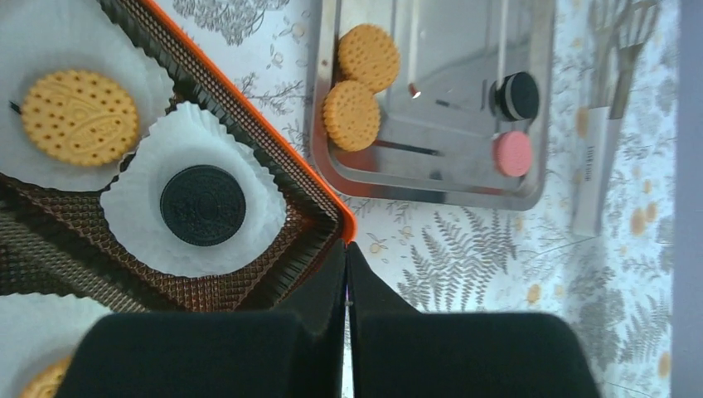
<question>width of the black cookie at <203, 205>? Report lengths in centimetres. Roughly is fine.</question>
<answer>5 cm.</answer>
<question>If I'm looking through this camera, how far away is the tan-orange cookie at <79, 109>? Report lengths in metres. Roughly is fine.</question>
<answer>0.18 m.</answer>
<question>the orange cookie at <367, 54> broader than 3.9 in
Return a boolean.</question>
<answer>False</answer>
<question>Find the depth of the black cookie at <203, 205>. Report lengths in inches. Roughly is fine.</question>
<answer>8 in.</answer>
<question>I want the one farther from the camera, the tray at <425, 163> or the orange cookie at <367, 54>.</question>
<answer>The tray.</answer>
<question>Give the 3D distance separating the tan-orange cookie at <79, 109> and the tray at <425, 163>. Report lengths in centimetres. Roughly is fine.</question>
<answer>24 cm.</answer>
